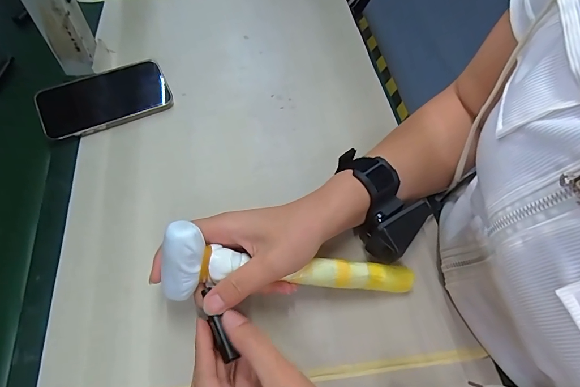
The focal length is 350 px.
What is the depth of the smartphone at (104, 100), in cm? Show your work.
Opposite edges: (40, 121), (166, 83)
Real size parallel to the image plane ≈ 15.9 cm
Size in pixels = √((166 - 40)² + (121 - 83)²) = 132 px
Depth = focal length · real size / size in pixels = 350 · 15.9 / 132 = 42.2 cm
